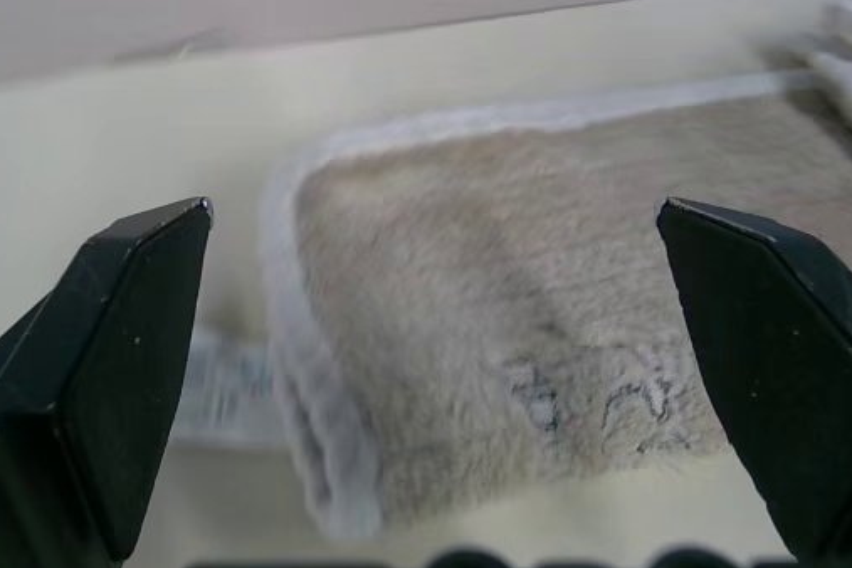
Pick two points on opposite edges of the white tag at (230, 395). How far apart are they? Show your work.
Actual span ≈ 2.2 cm
Edge pixels: (226, 445), (236, 340)
Apparent span = √((236 − 226)² + (445 − 340)²) = 105 px
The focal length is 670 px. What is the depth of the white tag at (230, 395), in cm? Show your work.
Distance = focal length × actual span ÷ apparent span = 670 × 2.2 ÷ 105 = 14.0 cm
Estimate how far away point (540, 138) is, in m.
0.196
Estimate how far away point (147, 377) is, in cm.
7.5
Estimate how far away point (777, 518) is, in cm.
7.5
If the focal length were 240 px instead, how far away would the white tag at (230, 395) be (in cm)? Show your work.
Distance = focal length × actual span ÷ apparent span = 240 × 2.2 ÷ 105 = 5.0 cm
